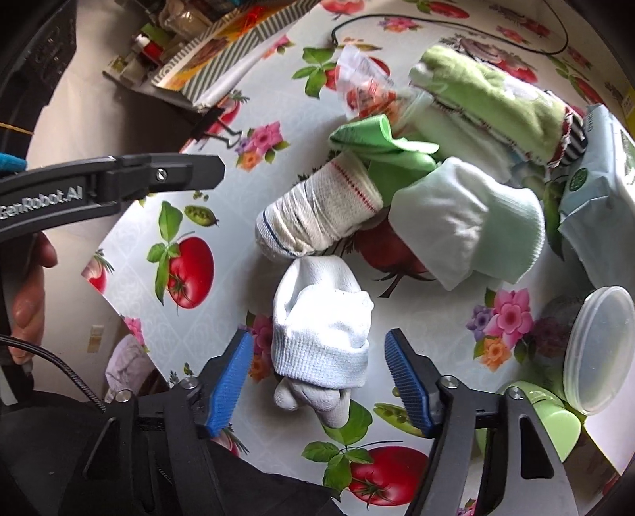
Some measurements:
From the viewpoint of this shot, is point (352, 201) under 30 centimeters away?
yes
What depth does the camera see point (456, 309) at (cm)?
13.5
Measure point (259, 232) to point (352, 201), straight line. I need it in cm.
5.8
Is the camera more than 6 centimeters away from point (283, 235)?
yes
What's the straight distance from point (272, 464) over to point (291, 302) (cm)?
15.2
